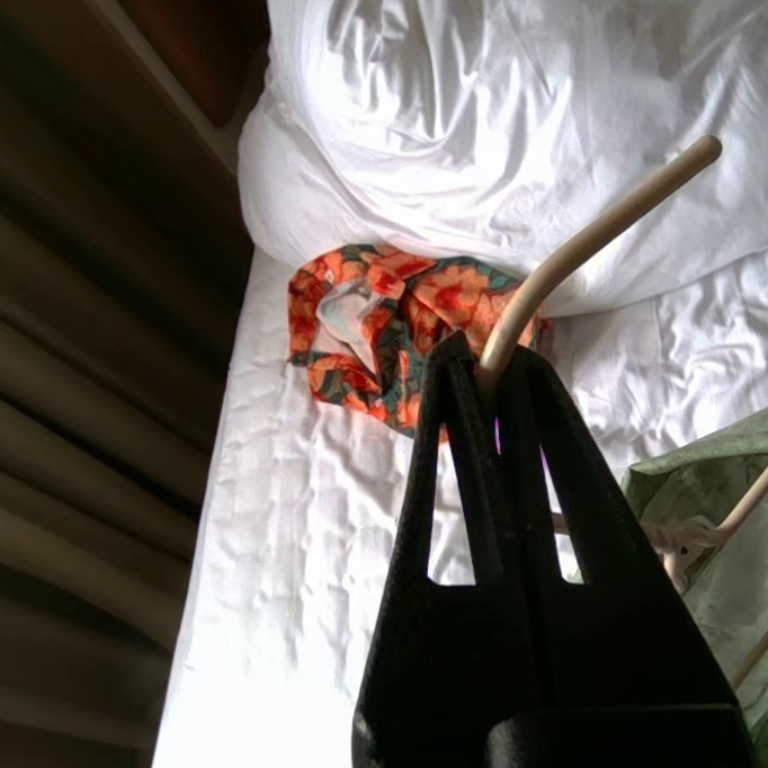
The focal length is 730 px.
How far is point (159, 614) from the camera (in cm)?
155.0
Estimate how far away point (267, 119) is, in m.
1.15
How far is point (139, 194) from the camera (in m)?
1.86
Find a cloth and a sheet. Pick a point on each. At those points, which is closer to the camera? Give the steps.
Cloth: at (380, 300), depth ≈ 93.2 cm
Sheet: at (675, 362), depth ≈ 82.3 cm
Compare the depths: 82.3 < 93.2
Closer: sheet
